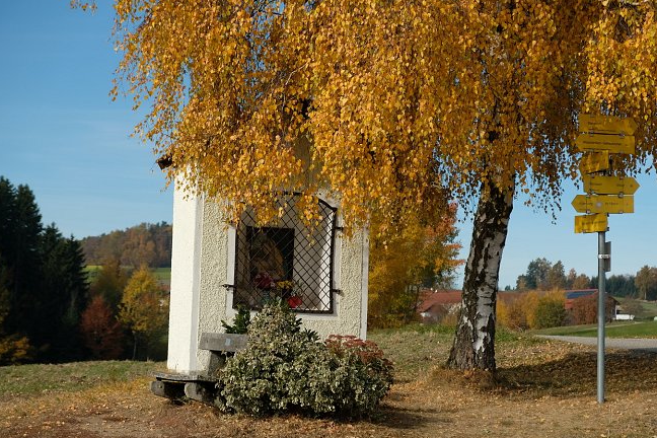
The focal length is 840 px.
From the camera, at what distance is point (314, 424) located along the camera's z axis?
9973 millimetres

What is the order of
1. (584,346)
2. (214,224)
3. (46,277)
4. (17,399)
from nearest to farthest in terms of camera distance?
(214,224), (17,399), (584,346), (46,277)

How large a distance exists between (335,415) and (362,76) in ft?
14.3

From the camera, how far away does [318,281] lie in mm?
13067

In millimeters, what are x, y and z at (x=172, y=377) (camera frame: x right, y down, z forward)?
(-2047, 2087, 11029)

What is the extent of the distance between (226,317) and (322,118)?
343cm

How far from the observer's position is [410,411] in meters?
11.6

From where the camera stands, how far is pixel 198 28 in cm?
1242

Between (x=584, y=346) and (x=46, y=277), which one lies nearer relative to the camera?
(x=584, y=346)

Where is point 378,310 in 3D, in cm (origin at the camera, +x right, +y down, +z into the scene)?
(200, 365, 3319)

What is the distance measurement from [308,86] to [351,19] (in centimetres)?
121

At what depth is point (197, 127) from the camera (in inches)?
494

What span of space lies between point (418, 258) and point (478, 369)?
16.8 meters

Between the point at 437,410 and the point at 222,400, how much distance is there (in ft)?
10.3

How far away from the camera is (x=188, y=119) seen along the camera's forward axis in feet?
41.4

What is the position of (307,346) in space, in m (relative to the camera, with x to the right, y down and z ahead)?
(-0.26, 1.56, 10.27)

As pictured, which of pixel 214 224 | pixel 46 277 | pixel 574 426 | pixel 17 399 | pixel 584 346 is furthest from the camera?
pixel 46 277

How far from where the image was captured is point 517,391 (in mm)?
13629

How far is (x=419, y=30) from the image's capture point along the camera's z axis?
1085cm

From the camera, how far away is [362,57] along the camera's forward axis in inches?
437

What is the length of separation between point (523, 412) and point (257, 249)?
15.4 ft

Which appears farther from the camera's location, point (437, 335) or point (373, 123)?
point (437, 335)
